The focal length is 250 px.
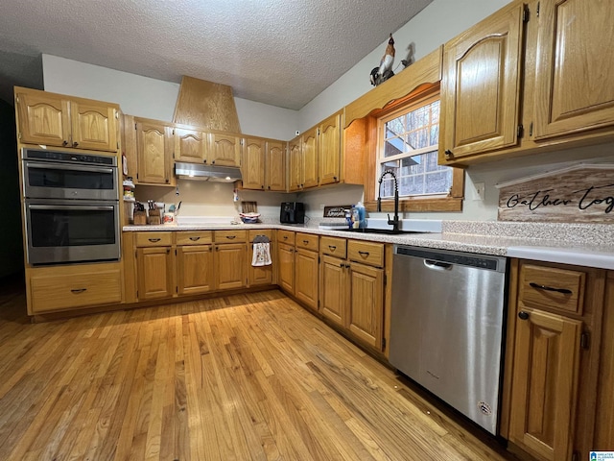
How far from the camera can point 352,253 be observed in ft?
6.50

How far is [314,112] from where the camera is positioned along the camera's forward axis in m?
3.75

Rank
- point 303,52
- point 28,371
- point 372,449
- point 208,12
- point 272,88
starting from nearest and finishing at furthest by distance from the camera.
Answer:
point 372,449 < point 28,371 < point 208,12 < point 303,52 < point 272,88

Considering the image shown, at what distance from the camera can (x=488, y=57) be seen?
1.38m

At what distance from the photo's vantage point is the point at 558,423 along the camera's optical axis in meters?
0.92

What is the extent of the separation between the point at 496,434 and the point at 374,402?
21.9 inches

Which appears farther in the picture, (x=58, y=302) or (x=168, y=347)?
(x=58, y=302)

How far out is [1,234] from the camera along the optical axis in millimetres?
3943

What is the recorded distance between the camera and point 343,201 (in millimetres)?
3135

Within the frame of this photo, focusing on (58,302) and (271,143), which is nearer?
(58,302)

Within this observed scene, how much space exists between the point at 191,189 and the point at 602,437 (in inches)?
156

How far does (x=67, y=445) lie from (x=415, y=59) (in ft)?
11.1

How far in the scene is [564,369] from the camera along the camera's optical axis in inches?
35.8

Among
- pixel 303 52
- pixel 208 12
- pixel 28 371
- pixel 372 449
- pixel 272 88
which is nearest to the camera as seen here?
pixel 372 449

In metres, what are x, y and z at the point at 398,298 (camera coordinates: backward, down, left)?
(-1.58, 0.43, -0.58)

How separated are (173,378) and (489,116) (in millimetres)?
2481

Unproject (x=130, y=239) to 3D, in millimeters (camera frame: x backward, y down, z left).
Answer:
(-2695, 99, 1916)

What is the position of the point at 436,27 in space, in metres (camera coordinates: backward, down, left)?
(-2.00, -1.64, -1.05)

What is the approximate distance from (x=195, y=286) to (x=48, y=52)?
9.99ft

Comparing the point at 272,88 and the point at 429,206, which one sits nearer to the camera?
the point at 429,206

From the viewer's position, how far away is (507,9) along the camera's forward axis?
1.31 metres

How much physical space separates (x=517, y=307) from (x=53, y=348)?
121 inches

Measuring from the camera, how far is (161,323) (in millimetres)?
2439
